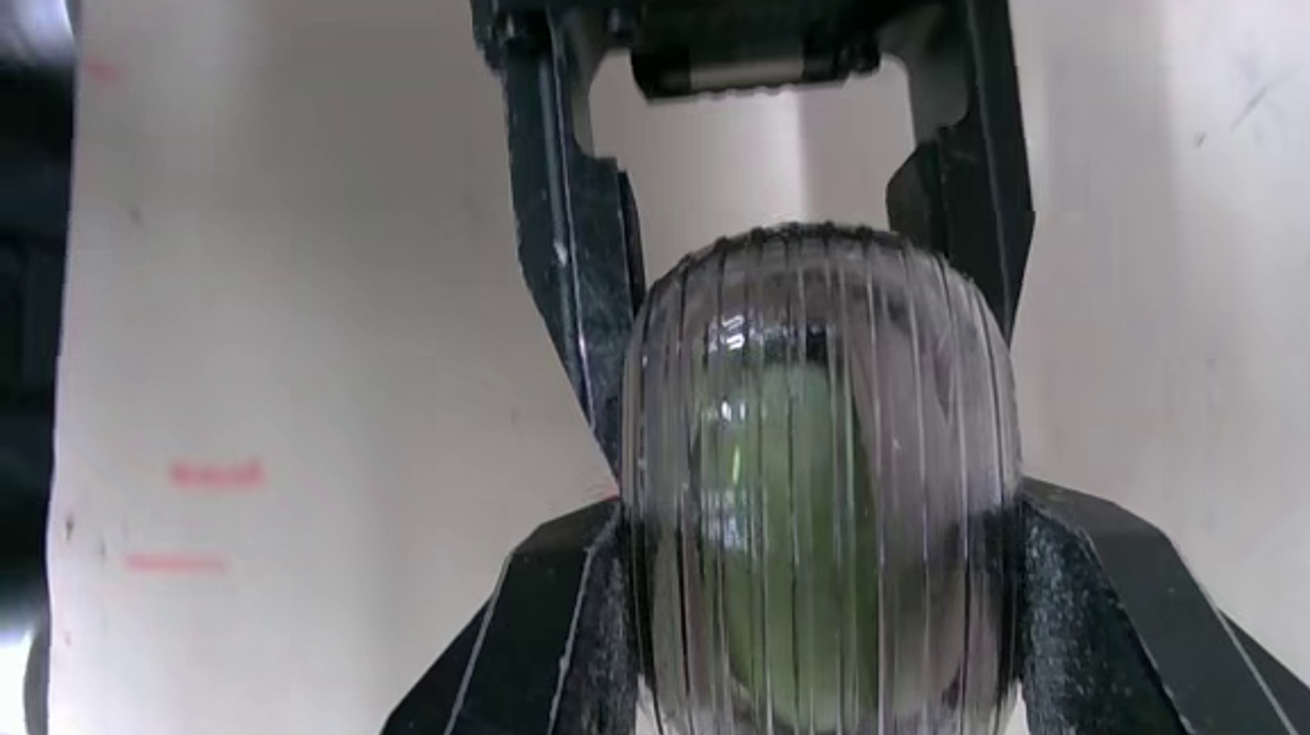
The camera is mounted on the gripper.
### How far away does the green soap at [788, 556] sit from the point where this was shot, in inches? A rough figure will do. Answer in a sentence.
The green soap at [788, 556] has a depth from the camera of 3 in.

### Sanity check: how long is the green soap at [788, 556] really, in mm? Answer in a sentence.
In real life, the green soap at [788, 556] is about 35 mm long.

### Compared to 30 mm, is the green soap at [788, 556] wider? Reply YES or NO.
NO

